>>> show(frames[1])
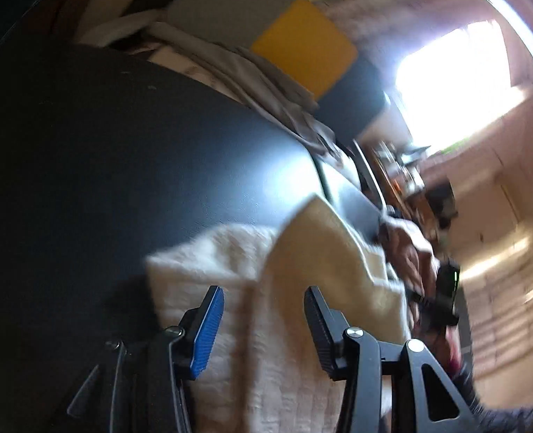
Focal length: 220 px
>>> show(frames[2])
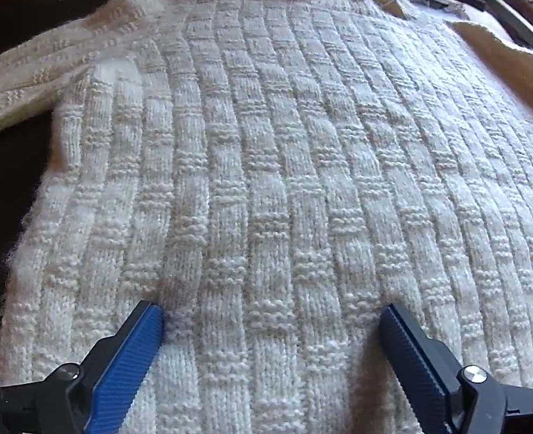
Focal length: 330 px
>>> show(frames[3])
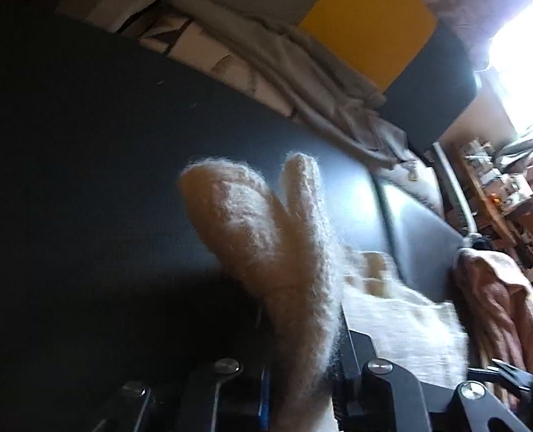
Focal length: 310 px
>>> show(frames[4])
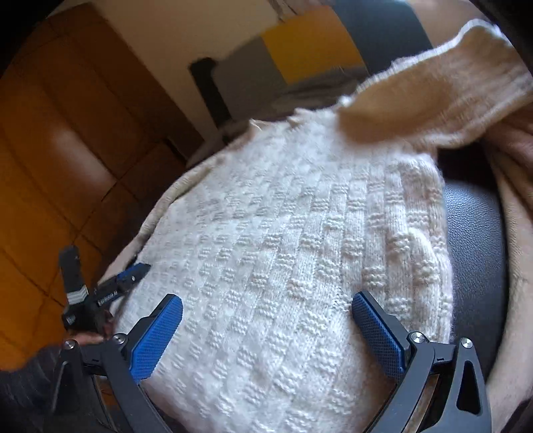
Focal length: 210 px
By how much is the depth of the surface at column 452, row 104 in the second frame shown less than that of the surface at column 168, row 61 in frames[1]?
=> 224 millimeters
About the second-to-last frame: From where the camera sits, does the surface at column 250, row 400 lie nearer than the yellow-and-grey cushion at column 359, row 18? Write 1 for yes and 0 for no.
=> 1
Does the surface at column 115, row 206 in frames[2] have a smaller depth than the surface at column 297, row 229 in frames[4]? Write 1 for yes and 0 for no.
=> 1
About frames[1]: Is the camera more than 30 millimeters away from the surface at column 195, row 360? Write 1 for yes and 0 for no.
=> 1
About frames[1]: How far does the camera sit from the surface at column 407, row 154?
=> 1497 millimeters
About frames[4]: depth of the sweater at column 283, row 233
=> 182 millimeters
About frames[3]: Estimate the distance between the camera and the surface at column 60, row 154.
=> 220 millimeters
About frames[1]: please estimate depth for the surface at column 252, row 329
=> 139 millimeters
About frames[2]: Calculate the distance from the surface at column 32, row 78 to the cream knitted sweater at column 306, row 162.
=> 212 millimeters
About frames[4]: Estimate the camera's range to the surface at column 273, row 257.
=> 171 millimeters
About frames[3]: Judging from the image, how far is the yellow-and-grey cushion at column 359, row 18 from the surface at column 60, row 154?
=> 921 millimeters
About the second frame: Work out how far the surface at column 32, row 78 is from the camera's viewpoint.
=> 185 millimeters
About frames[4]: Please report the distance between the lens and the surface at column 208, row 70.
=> 878 millimeters
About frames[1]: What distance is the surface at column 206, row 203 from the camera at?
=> 197 millimeters
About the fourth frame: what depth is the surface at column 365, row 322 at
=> 91 millimeters
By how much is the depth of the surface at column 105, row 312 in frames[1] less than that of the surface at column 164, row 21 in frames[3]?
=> 490 millimeters
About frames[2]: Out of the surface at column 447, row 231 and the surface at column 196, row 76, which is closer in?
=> the surface at column 447, row 231
